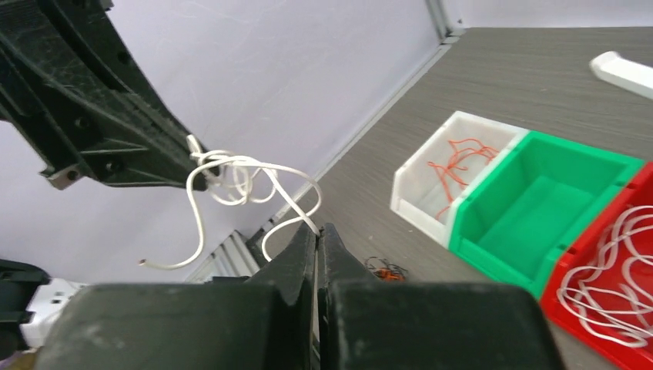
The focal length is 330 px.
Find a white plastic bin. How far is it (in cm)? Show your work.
Pixel: (416, 211)
Edges: (412, 224), (484, 119)
Apparent size = sqrt((484 - 412)**2 + (224 - 119)**2) = 127 px
Actual size ~ 18.4 cm
Distance = focal length * actual size / apparent size = 330 * 18.4 / 127 = 47.8 cm
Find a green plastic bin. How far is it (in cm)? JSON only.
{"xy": [529, 210], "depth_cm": 44.0}
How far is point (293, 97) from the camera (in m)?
0.733
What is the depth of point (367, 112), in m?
0.847
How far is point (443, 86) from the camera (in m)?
0.700
